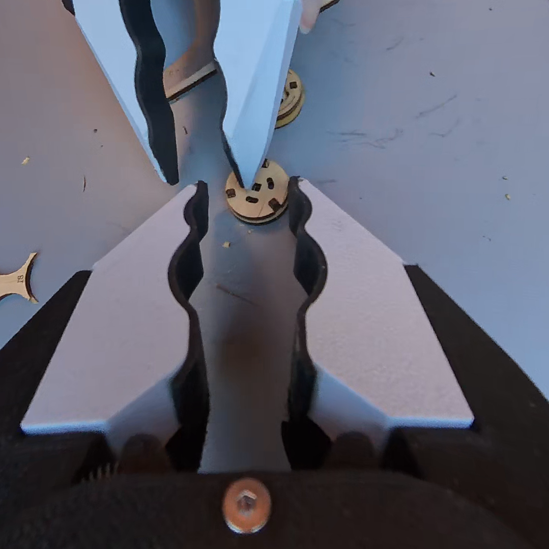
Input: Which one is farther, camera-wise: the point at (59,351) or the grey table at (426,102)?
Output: grey table at (426,102)
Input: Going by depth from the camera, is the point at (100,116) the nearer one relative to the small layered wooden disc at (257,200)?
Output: no
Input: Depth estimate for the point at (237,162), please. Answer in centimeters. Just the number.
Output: 13.7
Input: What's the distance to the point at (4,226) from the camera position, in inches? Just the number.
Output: 6.9
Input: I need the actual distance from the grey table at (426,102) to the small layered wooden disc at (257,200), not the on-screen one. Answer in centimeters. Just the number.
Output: 7.6
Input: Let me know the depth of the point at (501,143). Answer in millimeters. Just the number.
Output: 148
